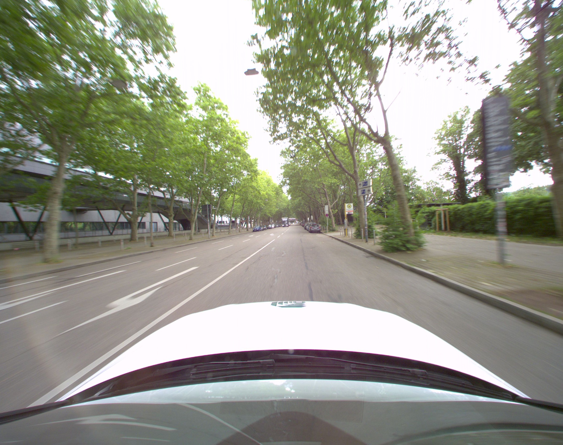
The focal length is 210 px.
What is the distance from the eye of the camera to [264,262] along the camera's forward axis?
28.0 ft

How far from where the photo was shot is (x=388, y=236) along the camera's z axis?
33.8 feet

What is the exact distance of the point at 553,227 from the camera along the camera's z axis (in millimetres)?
10905

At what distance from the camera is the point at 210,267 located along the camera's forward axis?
26.5 ft

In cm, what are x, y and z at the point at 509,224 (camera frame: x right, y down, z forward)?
(1427, 21, 1345)

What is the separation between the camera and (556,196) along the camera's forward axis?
971 centimetres

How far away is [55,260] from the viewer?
11050 millimetres

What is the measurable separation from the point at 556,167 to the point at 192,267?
16.7m

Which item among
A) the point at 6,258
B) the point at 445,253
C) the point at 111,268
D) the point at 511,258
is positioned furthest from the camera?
the point at 6,258

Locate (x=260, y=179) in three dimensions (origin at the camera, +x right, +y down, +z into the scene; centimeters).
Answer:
(-567, -938, 4771)

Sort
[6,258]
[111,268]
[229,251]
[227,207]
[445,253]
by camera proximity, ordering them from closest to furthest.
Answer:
[445,253], [111,268], [229,251], [6,258], [227,207]

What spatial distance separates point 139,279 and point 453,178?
2122cm

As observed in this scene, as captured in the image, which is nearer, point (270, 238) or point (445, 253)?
point (445, 253)

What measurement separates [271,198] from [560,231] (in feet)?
166

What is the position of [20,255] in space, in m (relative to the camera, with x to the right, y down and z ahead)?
(-20.10, 2.57, 15.97)

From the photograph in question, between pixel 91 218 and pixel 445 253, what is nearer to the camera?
pixel 445 253

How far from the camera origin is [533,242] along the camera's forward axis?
981 centimetres

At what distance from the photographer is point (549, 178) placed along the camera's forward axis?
9.93m

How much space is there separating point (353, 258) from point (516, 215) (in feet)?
36.7

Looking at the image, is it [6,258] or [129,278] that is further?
[6,258]

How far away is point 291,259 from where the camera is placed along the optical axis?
8.99 metres

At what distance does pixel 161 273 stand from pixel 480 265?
10463 millimetres

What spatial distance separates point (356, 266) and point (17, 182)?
90.3ft
